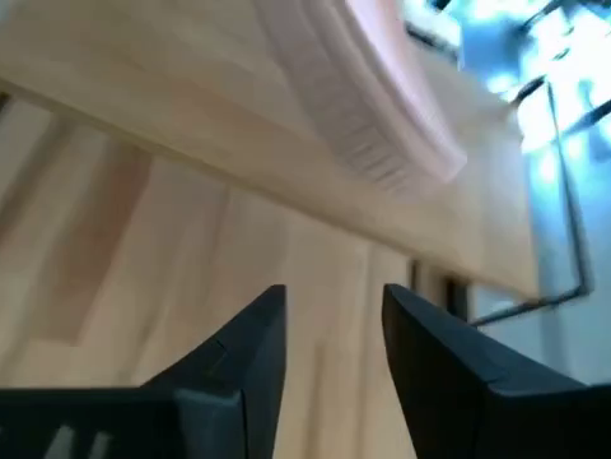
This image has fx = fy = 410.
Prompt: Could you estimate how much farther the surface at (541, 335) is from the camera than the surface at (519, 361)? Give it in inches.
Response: 68.8 in

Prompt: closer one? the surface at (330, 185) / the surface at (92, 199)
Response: The surface at (330, 185)

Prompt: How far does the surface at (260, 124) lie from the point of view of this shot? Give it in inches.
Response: 9.2 in

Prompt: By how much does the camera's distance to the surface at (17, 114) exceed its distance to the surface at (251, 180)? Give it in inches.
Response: 3.7 in

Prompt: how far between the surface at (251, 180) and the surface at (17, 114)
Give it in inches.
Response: 8.9 in

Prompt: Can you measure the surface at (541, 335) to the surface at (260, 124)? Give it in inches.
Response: 77.9 in

